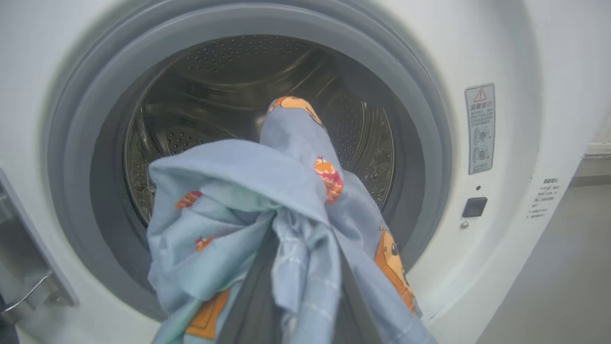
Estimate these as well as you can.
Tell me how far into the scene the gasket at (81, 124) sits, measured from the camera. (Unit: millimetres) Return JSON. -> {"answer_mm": 127}
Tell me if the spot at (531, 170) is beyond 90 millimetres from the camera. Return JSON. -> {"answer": true}
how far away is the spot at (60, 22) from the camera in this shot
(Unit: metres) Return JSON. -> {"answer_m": 0.104}
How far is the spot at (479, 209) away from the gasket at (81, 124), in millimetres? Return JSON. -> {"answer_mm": 312}
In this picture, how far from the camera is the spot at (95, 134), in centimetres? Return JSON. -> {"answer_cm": 13.7}
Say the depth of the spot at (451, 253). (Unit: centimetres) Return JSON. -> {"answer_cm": 24.4}
